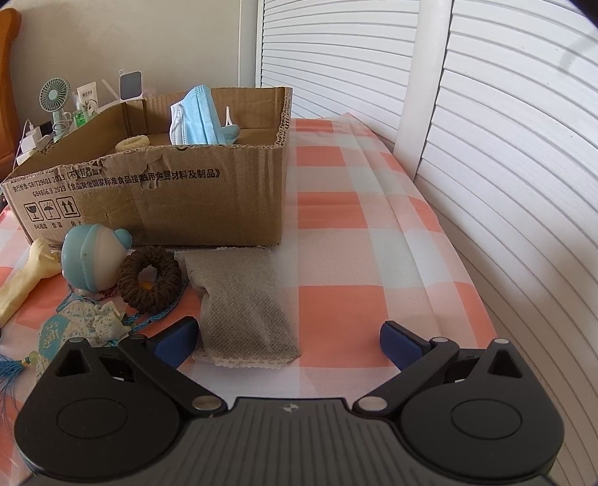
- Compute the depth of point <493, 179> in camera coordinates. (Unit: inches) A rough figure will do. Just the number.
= 10
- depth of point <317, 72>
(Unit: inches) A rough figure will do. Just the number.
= 22
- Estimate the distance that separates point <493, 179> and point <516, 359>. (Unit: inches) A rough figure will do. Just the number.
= 10
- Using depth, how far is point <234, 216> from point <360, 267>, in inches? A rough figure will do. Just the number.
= 4
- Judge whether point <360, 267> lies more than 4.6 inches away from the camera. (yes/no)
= yes
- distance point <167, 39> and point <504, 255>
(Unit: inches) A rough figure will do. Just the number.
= 42
